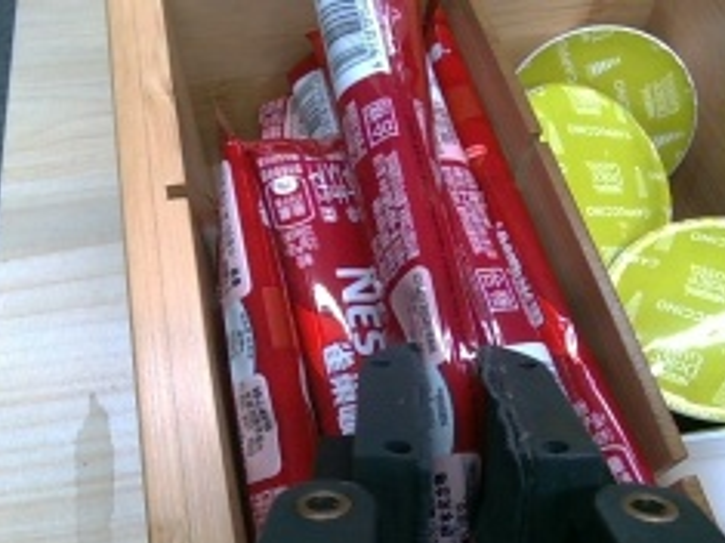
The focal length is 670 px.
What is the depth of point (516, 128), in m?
0.138
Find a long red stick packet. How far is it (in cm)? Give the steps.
Pixel: (266, 377)
Opposite edges: (226, 339), (296, 328)
Size in the image = sqrt((296 - 226)^2 + (339 - 328)^2) = 71 px
True size ≈ 1.2 cm
Depth = focal length * true size / size in the image = 670 * 1.2 / 71 = 11.3 cm
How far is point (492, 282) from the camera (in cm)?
11.9
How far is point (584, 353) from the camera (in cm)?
12.0
